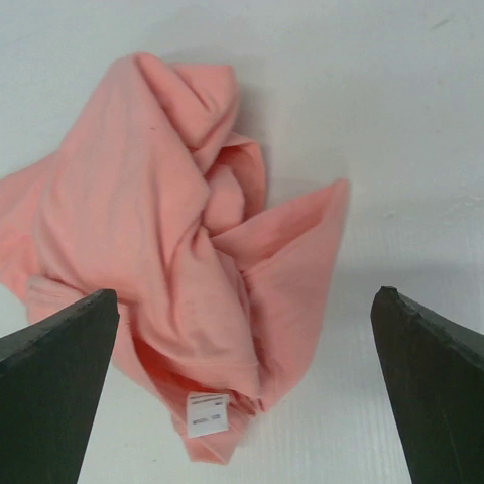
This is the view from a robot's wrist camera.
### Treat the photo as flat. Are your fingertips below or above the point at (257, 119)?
below

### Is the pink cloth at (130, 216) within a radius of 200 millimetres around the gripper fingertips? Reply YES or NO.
YES

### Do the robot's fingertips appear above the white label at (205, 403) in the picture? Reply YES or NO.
YES

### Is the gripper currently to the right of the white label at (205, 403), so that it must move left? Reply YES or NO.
YES

